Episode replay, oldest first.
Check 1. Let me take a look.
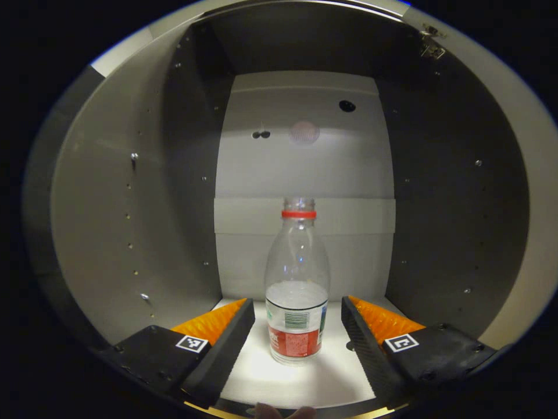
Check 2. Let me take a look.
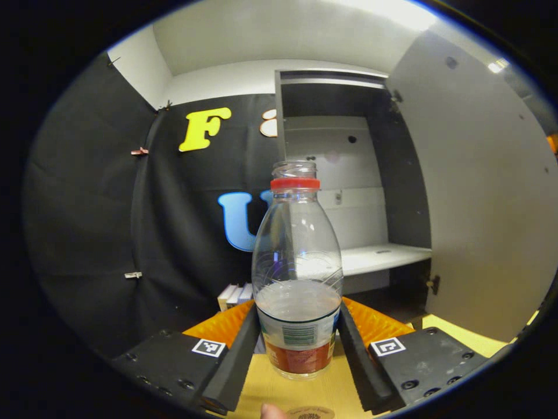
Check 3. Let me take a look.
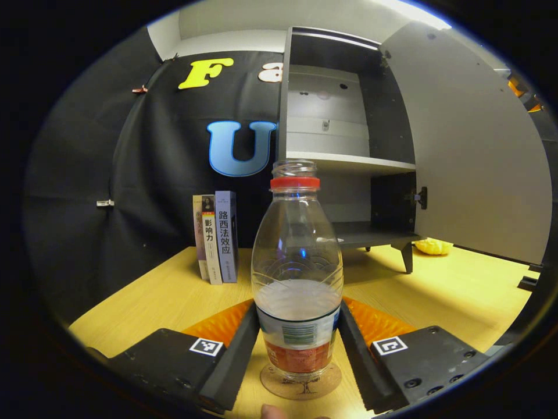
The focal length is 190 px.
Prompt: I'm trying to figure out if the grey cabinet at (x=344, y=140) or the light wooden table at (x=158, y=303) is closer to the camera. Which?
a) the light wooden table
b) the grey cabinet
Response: a

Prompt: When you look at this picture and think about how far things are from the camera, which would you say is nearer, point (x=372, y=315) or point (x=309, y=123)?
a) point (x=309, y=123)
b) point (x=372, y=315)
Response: b

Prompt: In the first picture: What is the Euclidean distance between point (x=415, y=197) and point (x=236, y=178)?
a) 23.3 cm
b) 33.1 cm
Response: b

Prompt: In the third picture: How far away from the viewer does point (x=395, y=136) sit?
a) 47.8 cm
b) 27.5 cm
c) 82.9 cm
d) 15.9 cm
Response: a

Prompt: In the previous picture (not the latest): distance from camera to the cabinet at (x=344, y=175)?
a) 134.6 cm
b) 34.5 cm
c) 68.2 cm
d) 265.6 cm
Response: c

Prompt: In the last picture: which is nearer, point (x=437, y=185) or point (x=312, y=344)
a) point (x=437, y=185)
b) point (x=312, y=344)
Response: b

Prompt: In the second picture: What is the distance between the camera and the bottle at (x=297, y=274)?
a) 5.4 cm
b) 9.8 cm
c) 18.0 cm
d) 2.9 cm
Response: b

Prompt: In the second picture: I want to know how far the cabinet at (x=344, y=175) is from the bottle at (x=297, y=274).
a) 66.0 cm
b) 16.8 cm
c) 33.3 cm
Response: a

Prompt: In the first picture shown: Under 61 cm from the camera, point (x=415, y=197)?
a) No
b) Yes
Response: b

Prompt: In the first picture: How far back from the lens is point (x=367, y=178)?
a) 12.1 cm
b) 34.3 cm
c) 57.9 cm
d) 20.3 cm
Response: b

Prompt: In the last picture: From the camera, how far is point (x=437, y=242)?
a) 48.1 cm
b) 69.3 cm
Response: a

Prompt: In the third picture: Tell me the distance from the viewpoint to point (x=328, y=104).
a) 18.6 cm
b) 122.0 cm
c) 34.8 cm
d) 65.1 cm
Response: d

